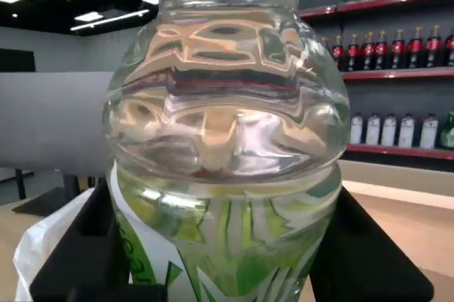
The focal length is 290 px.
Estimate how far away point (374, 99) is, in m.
1.912
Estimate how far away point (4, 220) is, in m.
0.793
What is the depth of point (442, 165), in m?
1.690
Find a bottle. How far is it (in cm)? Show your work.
Position in the image: (429, 131)
Opposite edges: (426, 148), (432, 114)
Size in pixels = sqrt((432 - 426)^2 + (148 - 114)^2) = 35 px
True size: about 20.1 cm
Depth = focal length * true size / size in pixels = 290 * 20.1 / 35 = 166.5 cm
